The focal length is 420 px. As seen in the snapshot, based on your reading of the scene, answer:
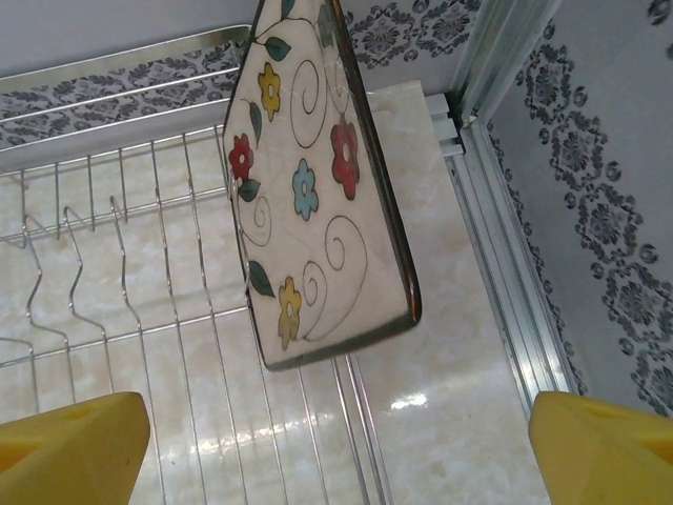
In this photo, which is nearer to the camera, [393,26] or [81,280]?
[393,26]

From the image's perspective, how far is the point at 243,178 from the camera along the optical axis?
0.334 m

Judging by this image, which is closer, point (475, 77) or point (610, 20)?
point (610, 20)

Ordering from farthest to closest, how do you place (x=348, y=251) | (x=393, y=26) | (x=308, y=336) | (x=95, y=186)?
1. (x=95, y=186)
2. (x=393, y=26)
3. (x=308, y=336)
4. (x=348, y=251)

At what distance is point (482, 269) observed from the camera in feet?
1.271

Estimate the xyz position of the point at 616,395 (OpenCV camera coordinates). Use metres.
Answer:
(0.223, 0.110, 0.326)

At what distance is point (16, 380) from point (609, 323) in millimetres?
494

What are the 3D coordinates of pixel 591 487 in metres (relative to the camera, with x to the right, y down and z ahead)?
(0.046, 0.042, 0.074)

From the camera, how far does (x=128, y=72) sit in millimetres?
317

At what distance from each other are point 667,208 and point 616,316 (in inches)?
3.89

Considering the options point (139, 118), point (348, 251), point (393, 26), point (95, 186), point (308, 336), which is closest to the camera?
point (348, 251)

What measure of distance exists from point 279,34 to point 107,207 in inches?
9.95

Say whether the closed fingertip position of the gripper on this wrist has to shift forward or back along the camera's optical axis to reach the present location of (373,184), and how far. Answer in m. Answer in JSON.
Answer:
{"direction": "forward", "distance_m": 0.070}

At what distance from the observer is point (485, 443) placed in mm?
334

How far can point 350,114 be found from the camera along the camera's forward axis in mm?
172

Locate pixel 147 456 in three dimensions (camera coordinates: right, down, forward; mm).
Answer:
(-156, 164, 338)

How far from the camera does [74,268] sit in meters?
0.377

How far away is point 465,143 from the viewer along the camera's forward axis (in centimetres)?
42.3

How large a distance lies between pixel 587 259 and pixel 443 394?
158 millimetres

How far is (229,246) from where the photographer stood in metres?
0.378

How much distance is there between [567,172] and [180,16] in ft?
1.016

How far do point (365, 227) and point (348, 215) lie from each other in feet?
0.061

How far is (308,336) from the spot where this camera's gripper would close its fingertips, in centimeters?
14.6

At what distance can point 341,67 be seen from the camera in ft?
0.575

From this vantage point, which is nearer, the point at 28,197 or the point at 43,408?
the point at 43,408

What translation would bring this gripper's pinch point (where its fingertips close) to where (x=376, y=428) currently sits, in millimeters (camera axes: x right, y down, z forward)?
(33, 106, 246)

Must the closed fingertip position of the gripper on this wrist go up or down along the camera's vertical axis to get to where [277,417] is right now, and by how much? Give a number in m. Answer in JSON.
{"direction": "down", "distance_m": 0.098}
